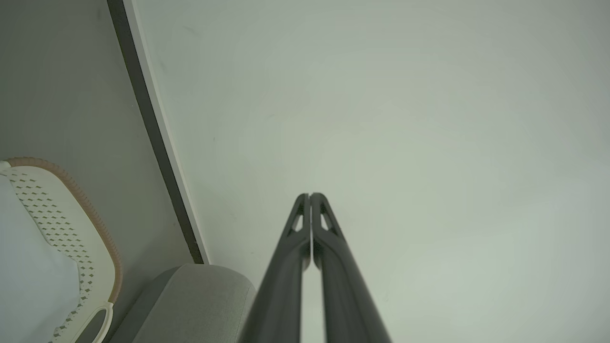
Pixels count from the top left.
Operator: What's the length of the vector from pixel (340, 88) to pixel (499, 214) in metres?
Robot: 0.715 metres.
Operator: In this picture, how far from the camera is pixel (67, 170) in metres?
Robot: 0.456 metres.
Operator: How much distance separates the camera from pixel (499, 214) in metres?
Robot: 0.794 metres.
